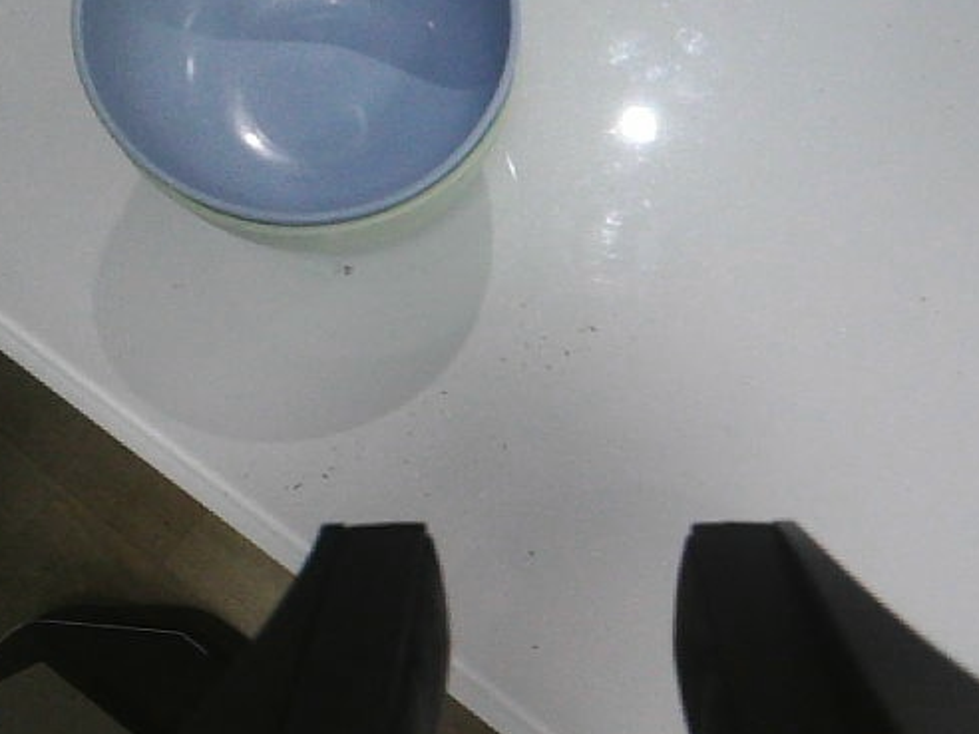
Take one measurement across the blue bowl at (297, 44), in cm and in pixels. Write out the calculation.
True span ≈ 13.3 cm
Edges: (76, 53), (514, 53)
Span in the image = 514 - 76 = 438 px
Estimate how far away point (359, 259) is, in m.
0.358
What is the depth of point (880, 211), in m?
0.372
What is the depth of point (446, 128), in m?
0.342
